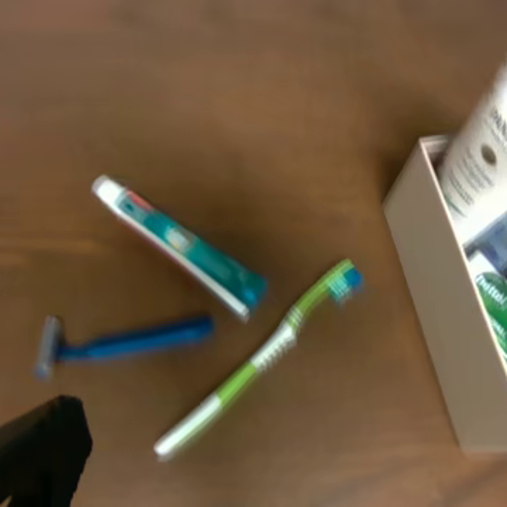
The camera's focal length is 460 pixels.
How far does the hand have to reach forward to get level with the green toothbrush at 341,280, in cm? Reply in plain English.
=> To be level with the green toothbrush at 341,280, the gripper must still advance 23.0 cm.
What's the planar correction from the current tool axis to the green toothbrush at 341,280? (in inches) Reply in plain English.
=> To line the gripper up with the green toothbrush at 341,280 in its own frame, it should move 1.4 in right and 3.8 in down.
